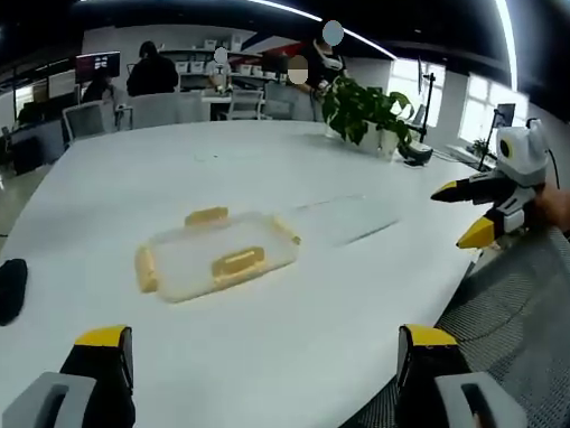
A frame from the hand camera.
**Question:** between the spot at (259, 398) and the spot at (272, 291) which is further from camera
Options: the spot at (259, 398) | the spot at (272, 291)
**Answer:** the spot at (272, 291)

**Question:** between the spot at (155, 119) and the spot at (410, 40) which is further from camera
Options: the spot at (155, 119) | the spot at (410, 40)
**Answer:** the spot at (410, 40)

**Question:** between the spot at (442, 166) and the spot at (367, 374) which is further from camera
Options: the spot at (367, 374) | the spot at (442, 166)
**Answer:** the spot at (442, 166)

